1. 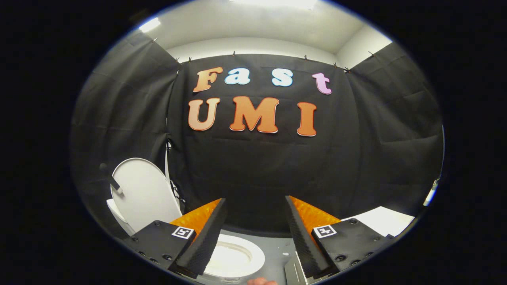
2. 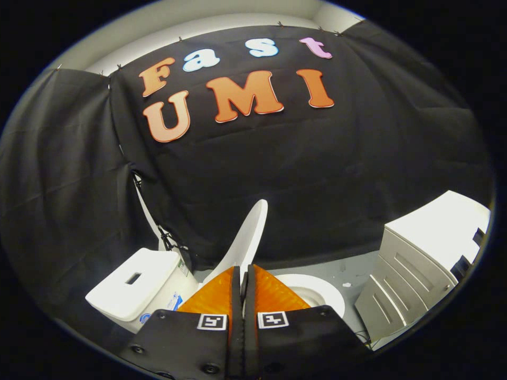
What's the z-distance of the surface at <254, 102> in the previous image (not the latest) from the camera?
40.5 inches

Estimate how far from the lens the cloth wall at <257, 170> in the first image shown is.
40.0 inches

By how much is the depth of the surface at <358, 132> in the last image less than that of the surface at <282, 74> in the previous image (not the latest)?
5.7 inches

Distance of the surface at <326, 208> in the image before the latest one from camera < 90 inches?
yes

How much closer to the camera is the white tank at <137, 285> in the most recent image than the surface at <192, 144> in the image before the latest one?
29.4 inches

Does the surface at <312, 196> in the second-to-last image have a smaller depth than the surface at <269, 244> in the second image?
yes

